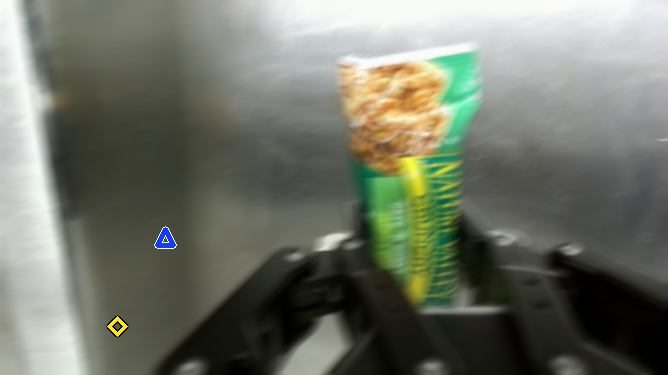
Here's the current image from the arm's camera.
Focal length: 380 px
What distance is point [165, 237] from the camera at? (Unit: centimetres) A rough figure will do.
26
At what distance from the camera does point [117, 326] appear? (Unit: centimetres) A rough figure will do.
16
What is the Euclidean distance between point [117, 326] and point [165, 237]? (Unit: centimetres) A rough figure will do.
10
